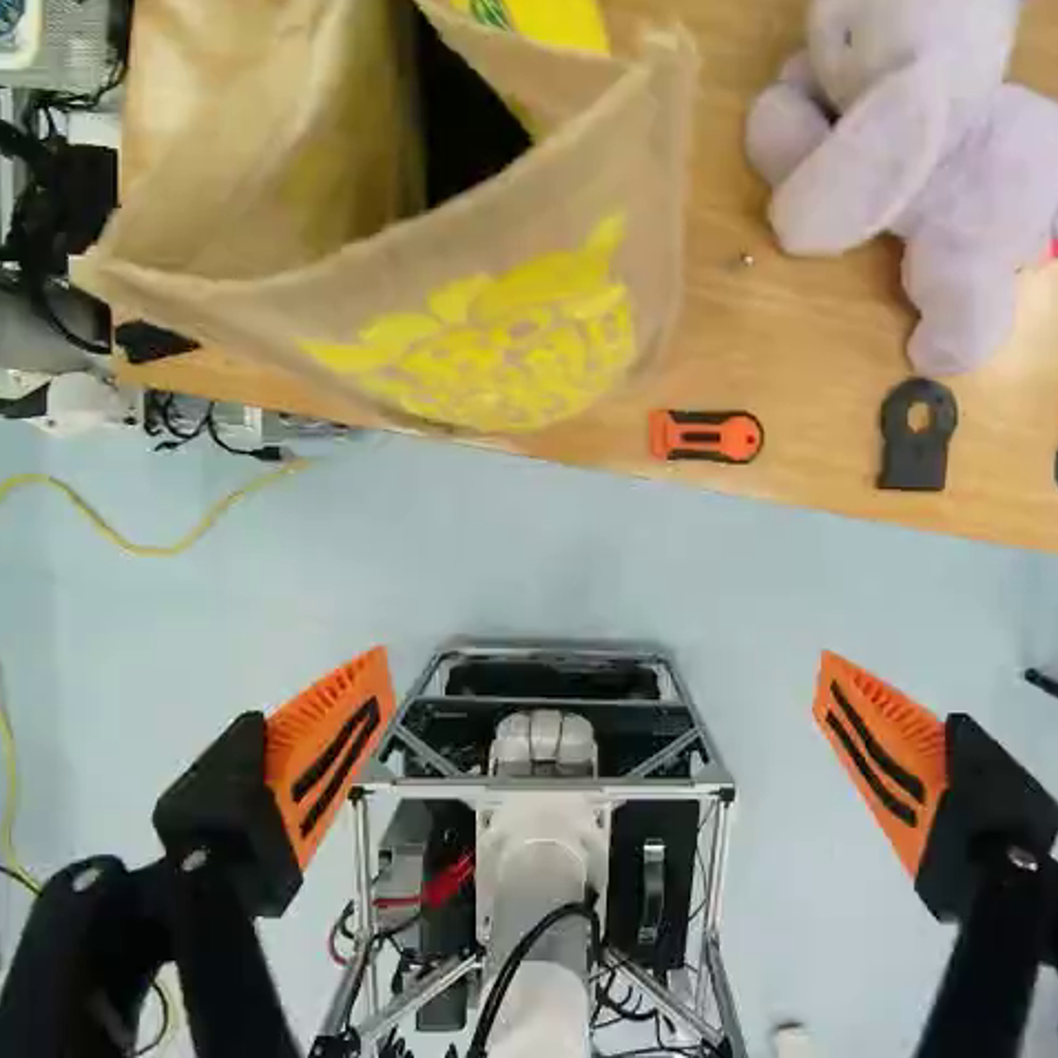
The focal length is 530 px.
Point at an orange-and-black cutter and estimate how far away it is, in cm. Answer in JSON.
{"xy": [707, 439], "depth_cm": 49.7}
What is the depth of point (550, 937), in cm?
59.6
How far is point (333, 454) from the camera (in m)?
1.172
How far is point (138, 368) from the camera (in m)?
0.467
